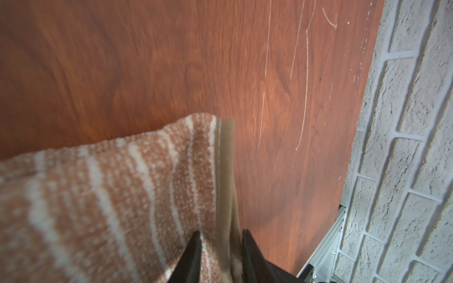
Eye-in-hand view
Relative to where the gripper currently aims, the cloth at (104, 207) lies 0.05 meters left and 0.03 meters up.
